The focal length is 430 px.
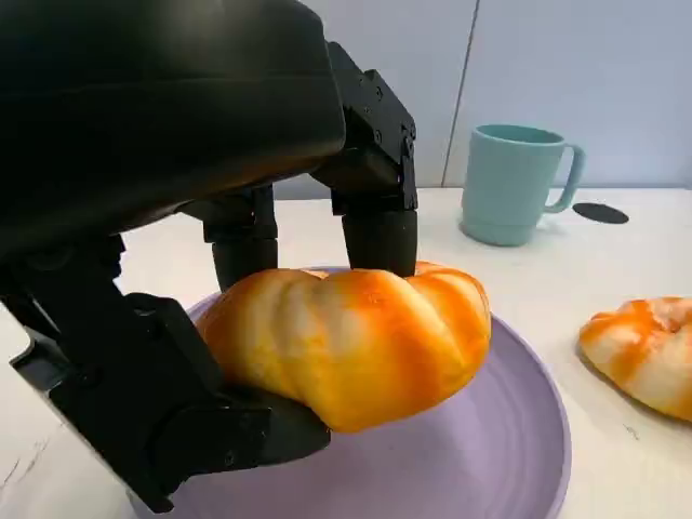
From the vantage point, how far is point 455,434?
0.20 meters

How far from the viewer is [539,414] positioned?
0.20m

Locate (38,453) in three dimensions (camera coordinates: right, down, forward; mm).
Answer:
(-136, 84, 183)

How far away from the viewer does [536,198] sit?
33.9 centimetres

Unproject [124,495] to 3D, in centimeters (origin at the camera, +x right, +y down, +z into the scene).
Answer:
(-9.2, 9.5, 17.0)

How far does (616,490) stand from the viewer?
0.616ft

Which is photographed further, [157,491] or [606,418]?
[606,418]

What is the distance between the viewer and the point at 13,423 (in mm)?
194

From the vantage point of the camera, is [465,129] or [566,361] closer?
[566,361]

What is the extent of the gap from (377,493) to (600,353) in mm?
151

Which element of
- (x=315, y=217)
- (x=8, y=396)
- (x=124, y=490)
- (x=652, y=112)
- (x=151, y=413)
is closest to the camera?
(x=151, y=413)

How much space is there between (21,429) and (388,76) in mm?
380

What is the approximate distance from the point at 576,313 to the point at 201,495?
0.834 ft

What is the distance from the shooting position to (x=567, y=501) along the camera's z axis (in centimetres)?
18.1

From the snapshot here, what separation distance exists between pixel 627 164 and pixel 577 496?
449mm

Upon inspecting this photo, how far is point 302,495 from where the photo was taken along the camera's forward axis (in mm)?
171

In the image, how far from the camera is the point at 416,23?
15.09 inches

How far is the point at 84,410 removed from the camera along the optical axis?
7.2 centimetres

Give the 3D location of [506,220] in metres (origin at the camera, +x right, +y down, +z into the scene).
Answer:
(0.128, -0.034, 0.351)

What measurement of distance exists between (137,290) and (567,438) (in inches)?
10.21

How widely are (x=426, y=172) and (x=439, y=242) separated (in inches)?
5.18

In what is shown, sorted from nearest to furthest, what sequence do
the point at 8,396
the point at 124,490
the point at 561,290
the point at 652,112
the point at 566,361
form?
1. the point at 124,490
2. the point at 8,396
3. the point at 566,361
4. the point at 561,290
5. the point at 652,112

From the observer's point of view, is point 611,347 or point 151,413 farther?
point 611,347
